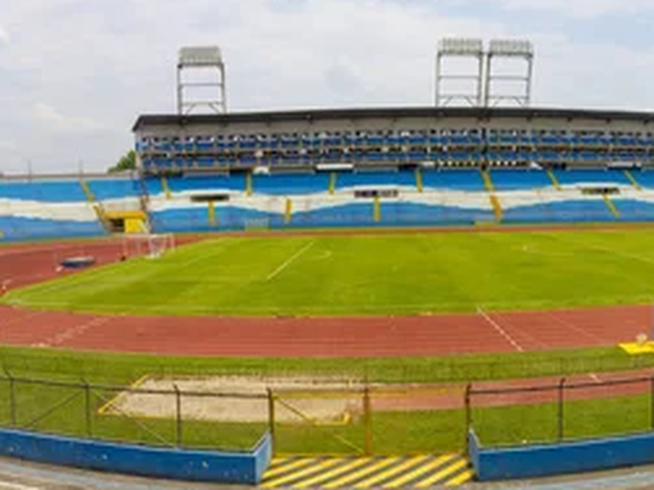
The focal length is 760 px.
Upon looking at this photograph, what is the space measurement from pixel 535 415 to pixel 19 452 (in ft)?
34.4

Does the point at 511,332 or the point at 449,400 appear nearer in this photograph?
the point at 449,400

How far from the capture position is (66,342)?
86.1ft

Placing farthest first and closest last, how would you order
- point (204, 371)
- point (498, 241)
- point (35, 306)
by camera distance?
point (498, 241), point (35, 306), point (204, 371)

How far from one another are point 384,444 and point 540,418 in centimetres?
352

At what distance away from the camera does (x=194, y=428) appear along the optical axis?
15.9 m

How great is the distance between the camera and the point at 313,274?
41.2 meters

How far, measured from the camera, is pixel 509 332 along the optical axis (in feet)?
83.6

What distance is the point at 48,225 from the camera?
72139mm

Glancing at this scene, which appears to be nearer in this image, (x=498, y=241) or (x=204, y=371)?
(x=204, y=371)

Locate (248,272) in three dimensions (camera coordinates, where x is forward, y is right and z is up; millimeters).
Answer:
(43287, -4341, -1584)

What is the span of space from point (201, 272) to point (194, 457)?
1202 inches

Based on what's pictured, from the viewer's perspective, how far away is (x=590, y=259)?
45.5 metres

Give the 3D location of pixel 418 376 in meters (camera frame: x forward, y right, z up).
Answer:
(19.69, 2.43, -3.47)

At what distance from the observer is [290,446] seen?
14.9 meters

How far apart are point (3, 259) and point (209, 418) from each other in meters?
43.7

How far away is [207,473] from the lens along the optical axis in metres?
13.5

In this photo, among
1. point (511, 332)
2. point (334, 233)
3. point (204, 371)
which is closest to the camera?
point (204, 371)

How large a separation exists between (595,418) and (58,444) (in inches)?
425

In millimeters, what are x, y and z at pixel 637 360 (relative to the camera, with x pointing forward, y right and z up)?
(20237, 8571, -3198)

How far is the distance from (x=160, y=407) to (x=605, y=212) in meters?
69.0

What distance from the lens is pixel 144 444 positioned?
14.2m

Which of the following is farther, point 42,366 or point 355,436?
point 42,366
